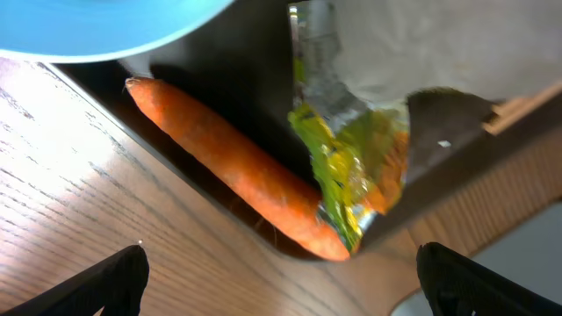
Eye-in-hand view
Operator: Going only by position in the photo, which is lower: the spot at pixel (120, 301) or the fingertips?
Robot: the spot at pixel (120, 301)
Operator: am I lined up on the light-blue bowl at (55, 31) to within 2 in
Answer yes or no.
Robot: no
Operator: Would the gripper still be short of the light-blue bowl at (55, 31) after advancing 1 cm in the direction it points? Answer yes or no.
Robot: yes
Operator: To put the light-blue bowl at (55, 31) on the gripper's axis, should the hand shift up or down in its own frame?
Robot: up
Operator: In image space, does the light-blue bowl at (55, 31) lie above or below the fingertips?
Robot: above
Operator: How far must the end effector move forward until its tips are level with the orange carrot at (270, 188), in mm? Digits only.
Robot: 35
